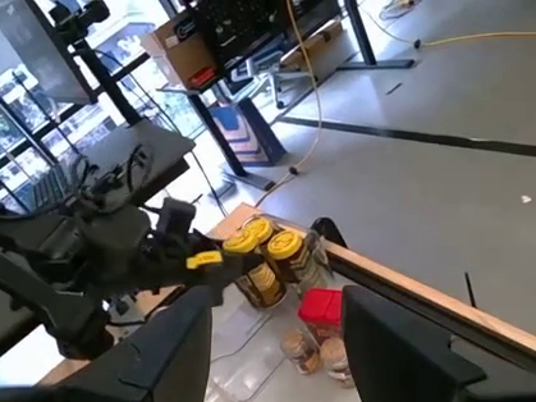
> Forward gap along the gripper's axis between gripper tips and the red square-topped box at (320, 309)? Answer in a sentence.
To be level with the red square-topped box at (320, 309), the gripper must still advance 34.6 centimetres.
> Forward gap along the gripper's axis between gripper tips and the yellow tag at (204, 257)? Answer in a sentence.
To be level with the yellow tag at (204, 257), the gripper must still advance 33.6 centimetres.
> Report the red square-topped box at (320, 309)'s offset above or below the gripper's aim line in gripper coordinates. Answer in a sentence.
The TCP, moving up or down in the gripper's own frame to center on the red square-topped box at (320, 309), needs to go 21.1 centimetres down.
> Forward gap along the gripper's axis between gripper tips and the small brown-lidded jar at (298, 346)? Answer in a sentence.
To be level with the small brown-lidded jar at (298, 346), the gripper must still advance 34.3 centimetres.
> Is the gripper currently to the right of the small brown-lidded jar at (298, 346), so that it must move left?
no
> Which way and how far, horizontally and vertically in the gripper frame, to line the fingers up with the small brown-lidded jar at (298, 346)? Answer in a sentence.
The in-plane displacement from the gripper axis to the small brown-lidded jar at (298, 346) amounts to 5.9 centimetres right and 26.3 centimetres down.
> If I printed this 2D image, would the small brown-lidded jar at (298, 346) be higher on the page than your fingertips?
No.
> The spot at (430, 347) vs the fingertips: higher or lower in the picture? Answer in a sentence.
In the picture, the spot at (430, 347) appears lower than the fingertips.
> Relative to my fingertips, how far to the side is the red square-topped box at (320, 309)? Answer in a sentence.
The lateral shift required before the jaws line up with the red square-topped box at (320, 309) is 8.4 centimetres right.
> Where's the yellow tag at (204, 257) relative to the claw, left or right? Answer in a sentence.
The side of the gripper that the yellow tag at (204, 257) is on is the left.
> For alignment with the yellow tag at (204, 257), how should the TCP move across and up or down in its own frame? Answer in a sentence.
The sideways and vertical offset from the gripper's axis to the yellow tag at (204, 257) is 5.5 centimetres left and 13.8 centimetres down.
